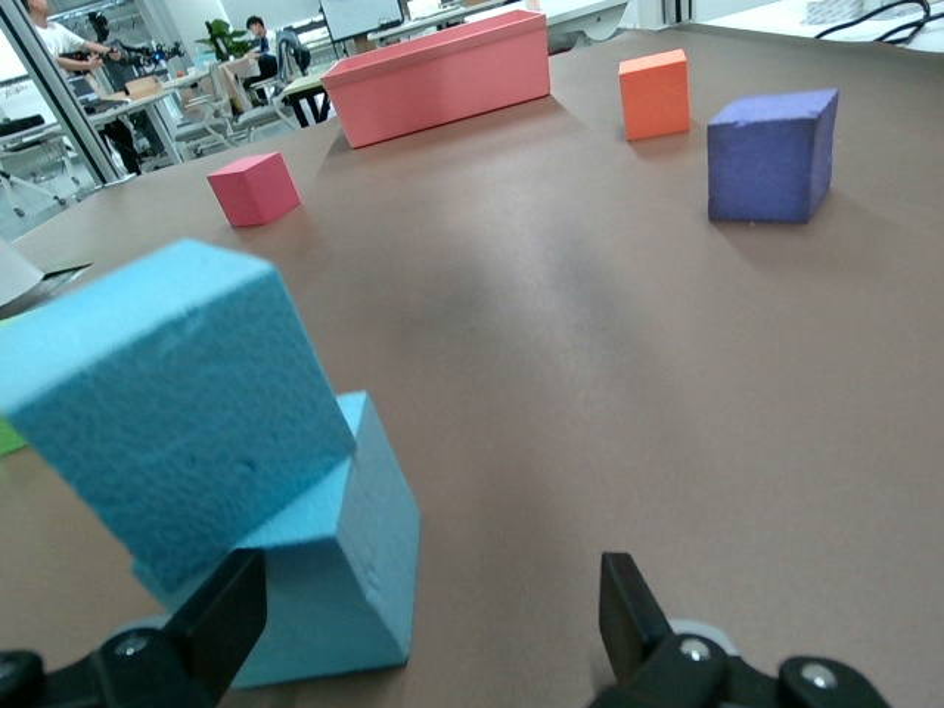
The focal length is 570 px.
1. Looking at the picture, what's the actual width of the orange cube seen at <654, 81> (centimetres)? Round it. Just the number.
6
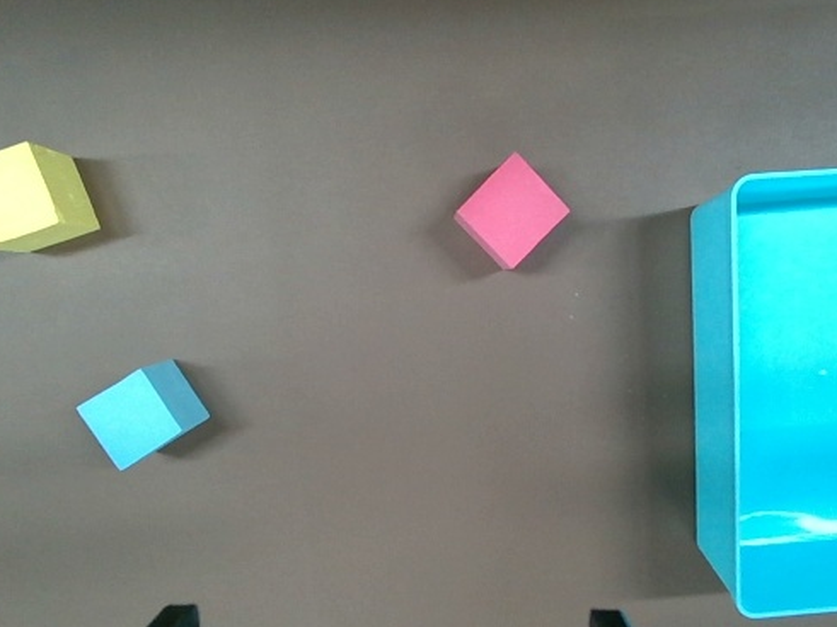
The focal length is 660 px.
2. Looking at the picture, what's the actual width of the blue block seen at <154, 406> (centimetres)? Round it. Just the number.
8
